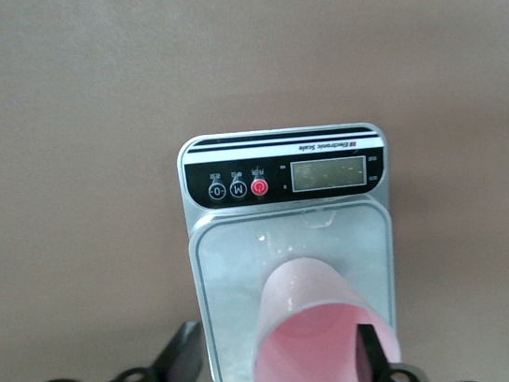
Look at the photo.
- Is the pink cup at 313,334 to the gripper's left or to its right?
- Right
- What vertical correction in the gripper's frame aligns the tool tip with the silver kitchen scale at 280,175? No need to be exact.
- 7 centimetres up
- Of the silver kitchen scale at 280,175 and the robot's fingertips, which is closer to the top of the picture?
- The silver kitchen scale at 280,175
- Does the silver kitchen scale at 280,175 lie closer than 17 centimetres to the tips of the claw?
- Yes
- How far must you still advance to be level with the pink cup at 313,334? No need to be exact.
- 10 centimetres
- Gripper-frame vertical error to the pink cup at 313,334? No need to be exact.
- 4 centimetres down
